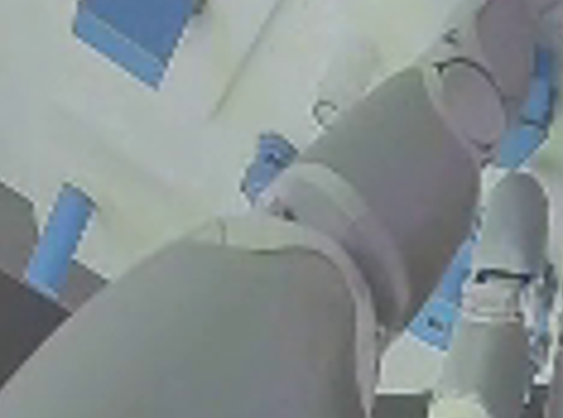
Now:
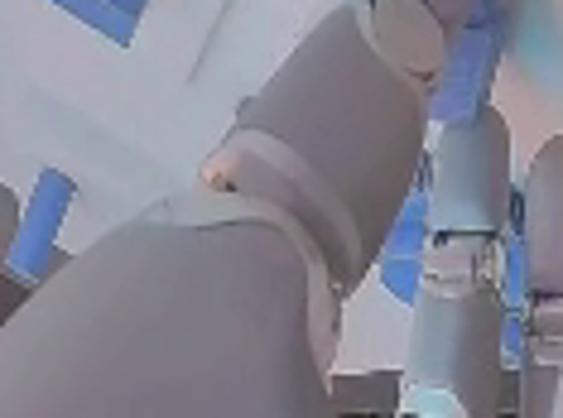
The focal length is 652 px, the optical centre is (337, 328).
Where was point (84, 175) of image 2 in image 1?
[103, 195]
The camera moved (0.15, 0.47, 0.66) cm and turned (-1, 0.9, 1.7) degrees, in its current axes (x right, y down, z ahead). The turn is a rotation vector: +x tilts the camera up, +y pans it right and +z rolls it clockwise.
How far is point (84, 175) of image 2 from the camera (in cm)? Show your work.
Same point in image 1: (103, 195)
Lens distortion: too large to triangulate
Depth ≈ 24.3 cm
